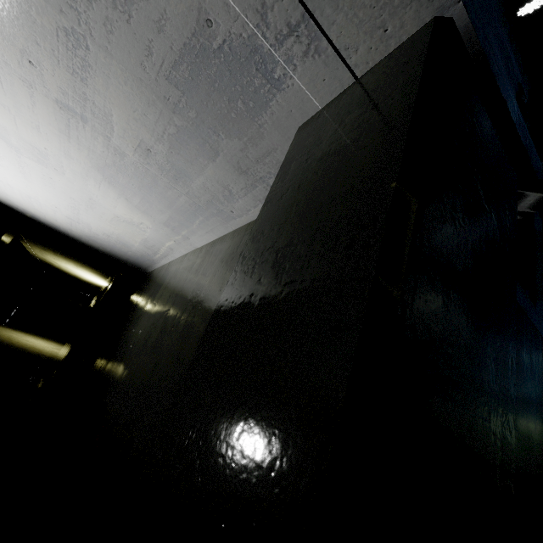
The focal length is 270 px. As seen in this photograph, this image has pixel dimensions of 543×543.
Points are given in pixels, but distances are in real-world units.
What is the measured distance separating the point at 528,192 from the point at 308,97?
5.03ft

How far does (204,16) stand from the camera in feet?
4.95

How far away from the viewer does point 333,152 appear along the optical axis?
1268 millimetres

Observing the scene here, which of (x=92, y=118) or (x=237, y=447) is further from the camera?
(x=92, y=118)

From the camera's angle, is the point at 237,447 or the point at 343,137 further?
the point at 343,137

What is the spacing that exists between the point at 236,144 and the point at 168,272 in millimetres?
3816

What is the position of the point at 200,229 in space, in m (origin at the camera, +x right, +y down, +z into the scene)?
(-1.04, -0.62, 3.99)

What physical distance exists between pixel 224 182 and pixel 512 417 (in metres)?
2.68

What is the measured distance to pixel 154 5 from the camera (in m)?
1.55

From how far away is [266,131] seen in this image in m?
2.04

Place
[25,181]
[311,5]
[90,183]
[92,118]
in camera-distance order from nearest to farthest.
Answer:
[311,5] < [92,118] < [90,183] < [25,181]

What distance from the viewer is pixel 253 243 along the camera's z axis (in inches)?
57.2

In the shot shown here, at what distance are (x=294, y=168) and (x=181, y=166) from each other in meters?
1.72

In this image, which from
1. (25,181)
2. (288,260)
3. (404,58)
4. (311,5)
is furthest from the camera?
(25,181)

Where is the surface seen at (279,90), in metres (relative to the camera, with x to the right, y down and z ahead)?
(0.05, -1.15, 1.73)

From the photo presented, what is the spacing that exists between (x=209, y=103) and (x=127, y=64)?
64cm

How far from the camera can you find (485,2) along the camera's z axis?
11.4ft

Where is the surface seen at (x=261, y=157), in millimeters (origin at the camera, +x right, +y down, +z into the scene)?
(-82, -965, 2295)

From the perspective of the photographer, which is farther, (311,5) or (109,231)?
(109,231)

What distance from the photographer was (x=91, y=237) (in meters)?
6.64

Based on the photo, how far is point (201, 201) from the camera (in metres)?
3.28

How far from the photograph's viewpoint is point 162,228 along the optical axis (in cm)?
448

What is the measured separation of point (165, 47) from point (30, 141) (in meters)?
2.95
